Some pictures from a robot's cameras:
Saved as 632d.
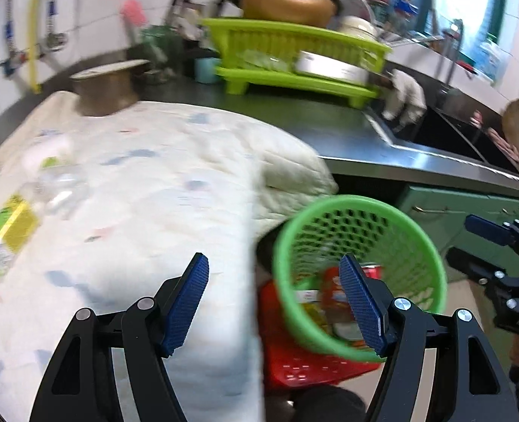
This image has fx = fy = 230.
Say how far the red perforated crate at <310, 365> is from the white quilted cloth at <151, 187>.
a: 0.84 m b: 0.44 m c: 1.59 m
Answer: b: 0.44 m
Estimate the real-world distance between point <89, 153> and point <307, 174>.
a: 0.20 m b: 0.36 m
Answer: b: 0.36 m
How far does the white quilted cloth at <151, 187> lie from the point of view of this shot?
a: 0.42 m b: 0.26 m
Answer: b: 0.26 m
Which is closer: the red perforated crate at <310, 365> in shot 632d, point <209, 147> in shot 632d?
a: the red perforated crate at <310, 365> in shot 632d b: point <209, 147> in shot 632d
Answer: b: point <209, 147> in shot 632d
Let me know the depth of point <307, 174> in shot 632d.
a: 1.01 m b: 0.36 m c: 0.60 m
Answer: b: 0.36 m
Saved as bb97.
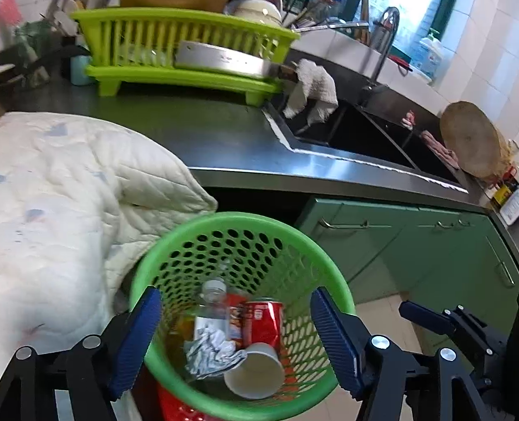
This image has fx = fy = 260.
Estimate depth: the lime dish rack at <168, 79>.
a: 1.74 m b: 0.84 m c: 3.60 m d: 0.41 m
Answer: d: 0.41 m
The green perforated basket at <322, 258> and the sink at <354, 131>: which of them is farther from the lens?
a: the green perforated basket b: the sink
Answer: b: the sink
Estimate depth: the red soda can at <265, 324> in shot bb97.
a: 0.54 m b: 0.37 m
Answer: b: 0.37 m
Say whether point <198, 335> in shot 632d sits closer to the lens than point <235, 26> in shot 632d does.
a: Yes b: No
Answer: a: Yes
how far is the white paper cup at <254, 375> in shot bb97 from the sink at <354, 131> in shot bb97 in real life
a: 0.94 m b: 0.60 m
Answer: b: 0.60 m
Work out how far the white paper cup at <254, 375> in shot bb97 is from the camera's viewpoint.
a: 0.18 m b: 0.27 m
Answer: b: 0.27 m
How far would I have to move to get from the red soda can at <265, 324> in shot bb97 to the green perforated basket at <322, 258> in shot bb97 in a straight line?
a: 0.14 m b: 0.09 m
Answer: a: 0.14 m
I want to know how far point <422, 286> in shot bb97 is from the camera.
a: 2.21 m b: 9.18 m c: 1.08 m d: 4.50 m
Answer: c: 1.08 m
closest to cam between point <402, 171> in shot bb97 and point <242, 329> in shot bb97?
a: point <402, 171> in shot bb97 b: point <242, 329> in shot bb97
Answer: b: point <242, 329> in shot bb97
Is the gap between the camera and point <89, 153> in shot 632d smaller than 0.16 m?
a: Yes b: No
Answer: b: No
